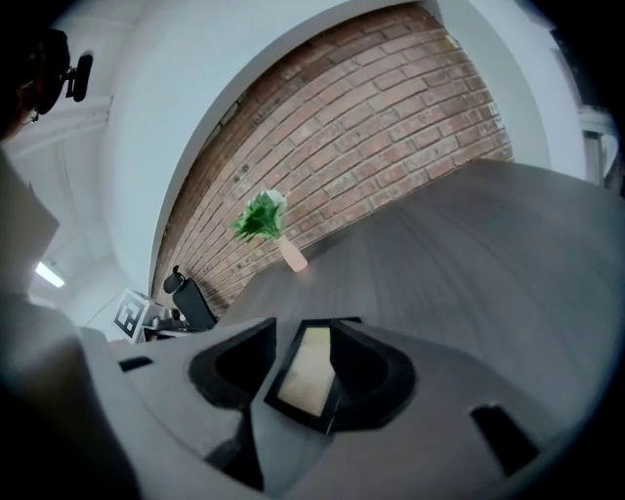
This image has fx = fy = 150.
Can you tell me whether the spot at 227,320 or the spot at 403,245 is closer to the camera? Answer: The spot at 403,245
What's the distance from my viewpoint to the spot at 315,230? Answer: 25.0 inches
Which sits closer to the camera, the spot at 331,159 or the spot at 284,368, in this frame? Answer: The spot at 284,368
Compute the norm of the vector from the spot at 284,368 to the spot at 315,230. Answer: 20.5 inches
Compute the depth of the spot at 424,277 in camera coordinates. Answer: 7.4 inches
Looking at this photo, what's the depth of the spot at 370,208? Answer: 20.7 inches
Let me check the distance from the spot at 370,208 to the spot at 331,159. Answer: 9.1 inches
